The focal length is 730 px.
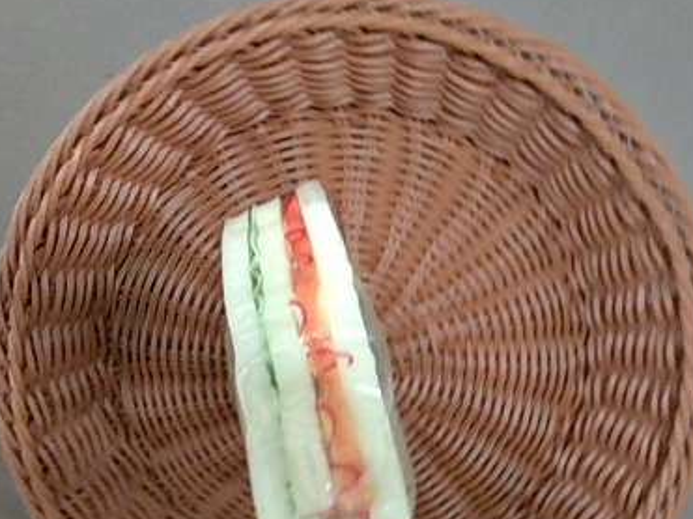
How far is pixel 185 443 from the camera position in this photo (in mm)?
329

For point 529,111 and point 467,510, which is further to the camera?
point 467,510

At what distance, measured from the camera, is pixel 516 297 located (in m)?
0.324

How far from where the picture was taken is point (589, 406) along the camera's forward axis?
32.7 centimetres

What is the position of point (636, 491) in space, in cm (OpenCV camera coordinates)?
(11.9, 9.6, 29.6)

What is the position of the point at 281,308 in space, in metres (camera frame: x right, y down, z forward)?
(-0.024, 0.018, 0.261)

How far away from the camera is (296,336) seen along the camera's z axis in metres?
0.252

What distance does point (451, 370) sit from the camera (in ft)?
1.075

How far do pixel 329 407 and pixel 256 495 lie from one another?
37 mm

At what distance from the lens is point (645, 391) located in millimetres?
303

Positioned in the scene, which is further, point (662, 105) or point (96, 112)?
point (662, 105)

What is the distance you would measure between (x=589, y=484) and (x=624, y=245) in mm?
105

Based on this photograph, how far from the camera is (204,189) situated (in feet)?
1.058

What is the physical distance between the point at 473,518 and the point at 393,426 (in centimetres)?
12.5

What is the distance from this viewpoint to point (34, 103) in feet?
1.082

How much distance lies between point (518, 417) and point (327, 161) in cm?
14.4
